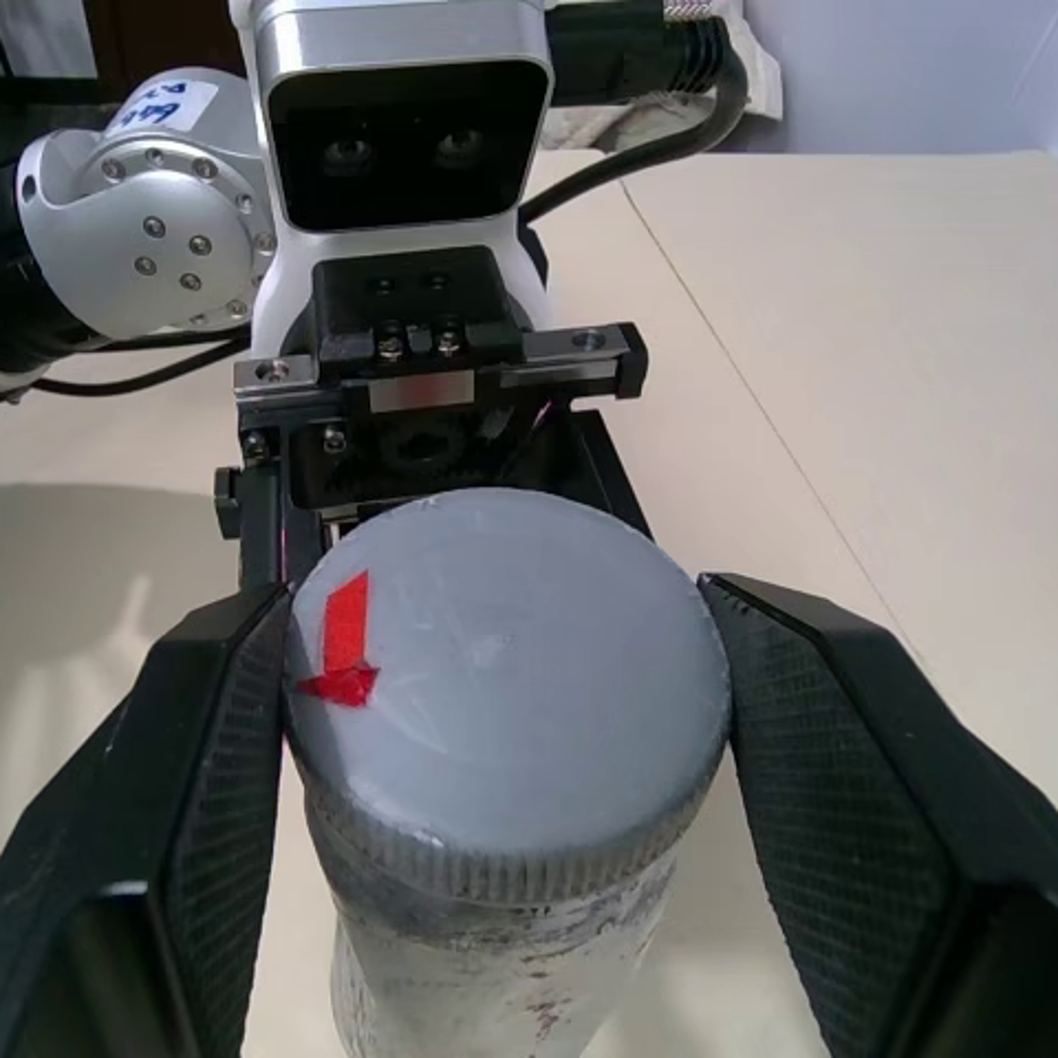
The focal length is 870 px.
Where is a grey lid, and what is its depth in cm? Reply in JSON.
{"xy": [527, 750], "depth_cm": 8.1}
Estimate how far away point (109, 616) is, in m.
0.341
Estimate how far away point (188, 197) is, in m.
0.211
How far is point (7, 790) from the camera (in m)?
0.294
